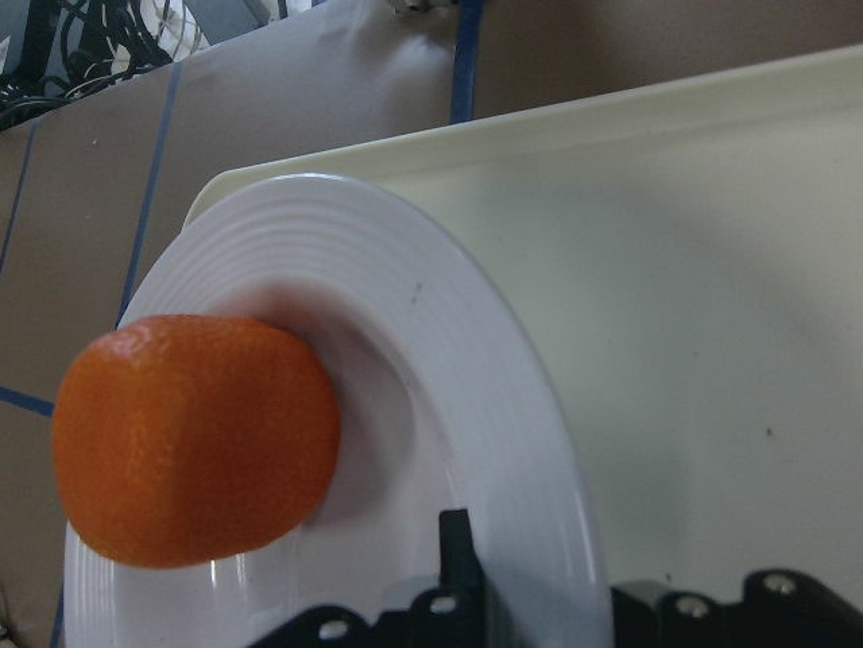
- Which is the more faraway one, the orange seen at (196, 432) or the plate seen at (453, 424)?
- The orange.
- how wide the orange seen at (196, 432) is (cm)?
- 7.3 cm.
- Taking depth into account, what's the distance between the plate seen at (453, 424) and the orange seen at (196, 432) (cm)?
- 7.0 cm.
